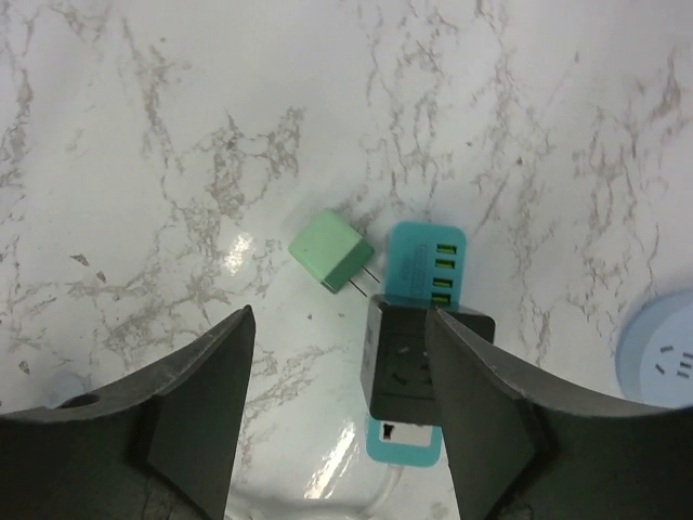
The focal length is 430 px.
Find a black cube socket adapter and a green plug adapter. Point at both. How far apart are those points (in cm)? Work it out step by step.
Black cube socket adapter: at (395, 374), depth ≈ 21.3 cm
Green plug adapter: at (328, 248), depth ≈ 27.5 cm
Difference across the image ≈ 7.4 cm
Depth difference = 27.5 - 21.3 = 6.2 cm
Distance = √(difference across the image² + depth difference²) = √(7.4² + 6.2²) = 9.7 cm
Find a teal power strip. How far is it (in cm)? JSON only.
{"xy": [425, 270], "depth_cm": 27.1}
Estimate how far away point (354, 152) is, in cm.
30.1
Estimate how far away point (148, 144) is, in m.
0.304
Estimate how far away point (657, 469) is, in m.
0.045
